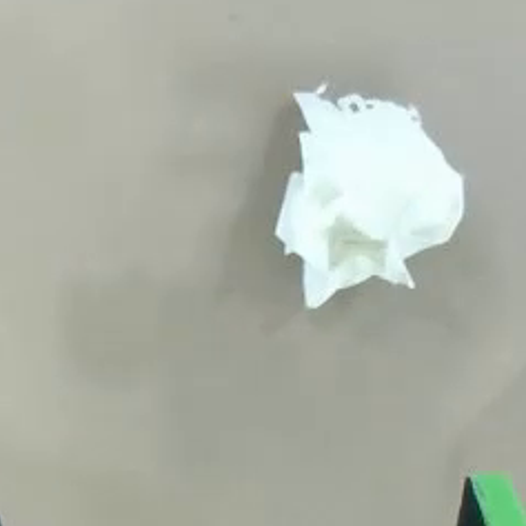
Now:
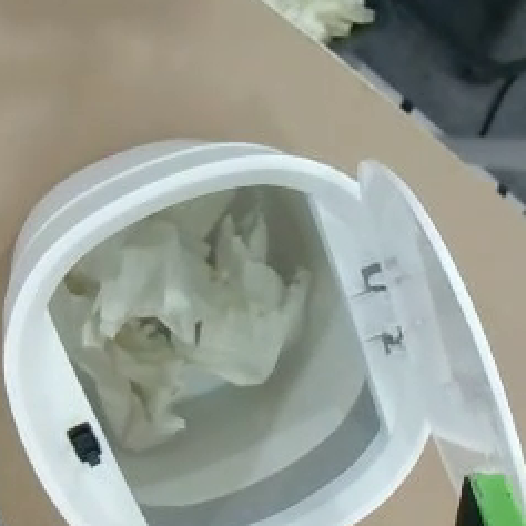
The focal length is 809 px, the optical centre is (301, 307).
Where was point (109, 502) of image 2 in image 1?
out of view
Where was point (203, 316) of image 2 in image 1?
out of view
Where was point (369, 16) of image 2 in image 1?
out of view
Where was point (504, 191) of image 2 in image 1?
out of view
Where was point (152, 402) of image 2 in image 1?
out of view
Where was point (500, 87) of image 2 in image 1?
out of view
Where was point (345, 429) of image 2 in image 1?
out of view
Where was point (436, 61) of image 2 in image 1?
out of view
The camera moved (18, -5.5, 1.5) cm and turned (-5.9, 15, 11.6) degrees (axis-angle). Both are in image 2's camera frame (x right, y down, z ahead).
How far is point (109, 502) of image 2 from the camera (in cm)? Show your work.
Match in image 1: out of view, so can't triangulate
Estimated depth ≈ 24.3 cm
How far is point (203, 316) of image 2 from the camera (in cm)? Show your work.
Match in image 1: out of view, so can't triangulate
Estimated depth ≈ 32.3 cm
